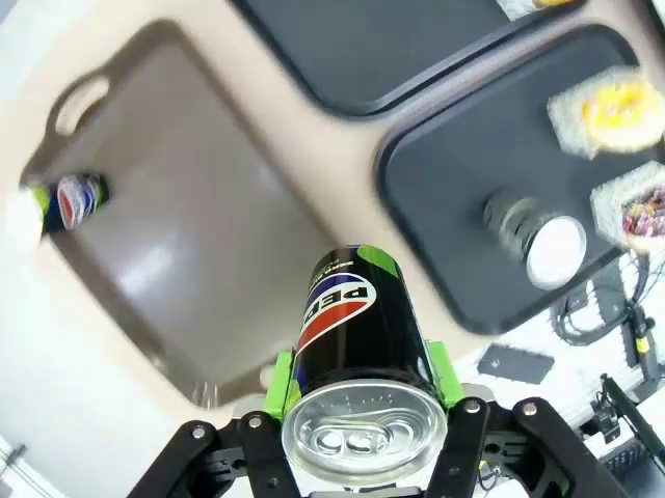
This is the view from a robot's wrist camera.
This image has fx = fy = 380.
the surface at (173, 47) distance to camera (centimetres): 30.0
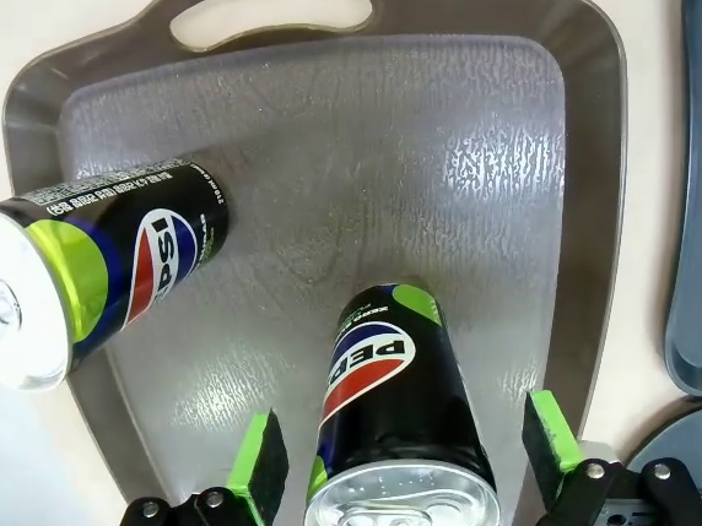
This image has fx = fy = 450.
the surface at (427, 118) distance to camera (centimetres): 17.9
